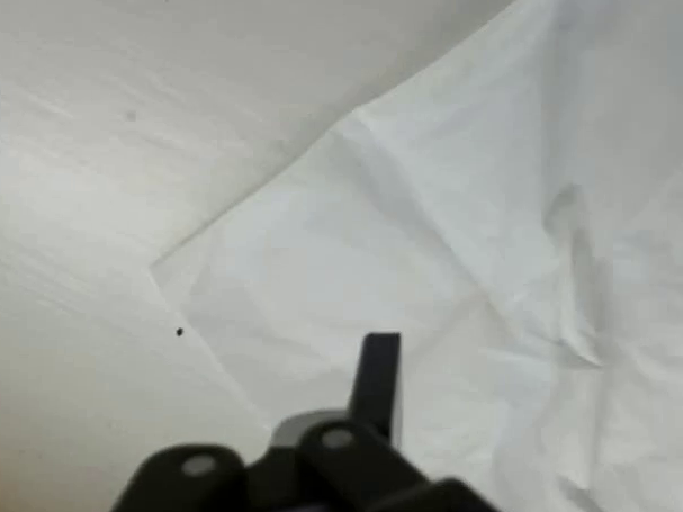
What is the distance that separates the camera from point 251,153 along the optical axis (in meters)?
0.247

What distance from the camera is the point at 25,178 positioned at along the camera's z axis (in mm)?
254

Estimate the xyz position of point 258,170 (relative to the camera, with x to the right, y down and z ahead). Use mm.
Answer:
(-24, -25, 248)

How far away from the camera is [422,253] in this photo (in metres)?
0.253

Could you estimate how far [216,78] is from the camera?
9.46 inches

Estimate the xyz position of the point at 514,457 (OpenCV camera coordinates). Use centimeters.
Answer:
(5.9, 6.8, 27.5)

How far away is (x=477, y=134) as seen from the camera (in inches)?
9.44

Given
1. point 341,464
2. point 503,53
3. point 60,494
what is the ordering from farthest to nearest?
point 60,494 → point 503,53 → point 341,464

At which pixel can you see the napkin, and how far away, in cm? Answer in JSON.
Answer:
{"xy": [479, 189], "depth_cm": 24.5}

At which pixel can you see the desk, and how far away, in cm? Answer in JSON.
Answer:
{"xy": [50, 54], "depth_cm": 24.2}

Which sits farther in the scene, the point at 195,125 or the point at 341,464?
the point at 195,125

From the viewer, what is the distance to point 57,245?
0.261 metres

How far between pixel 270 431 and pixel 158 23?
0.433ft

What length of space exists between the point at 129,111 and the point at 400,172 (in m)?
0.079

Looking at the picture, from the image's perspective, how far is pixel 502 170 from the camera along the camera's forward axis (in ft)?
0.796

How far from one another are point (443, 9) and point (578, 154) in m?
0.058

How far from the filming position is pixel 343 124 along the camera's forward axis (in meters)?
0.242

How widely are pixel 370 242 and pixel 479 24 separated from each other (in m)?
0.072

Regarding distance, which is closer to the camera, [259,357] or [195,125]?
[195,125]
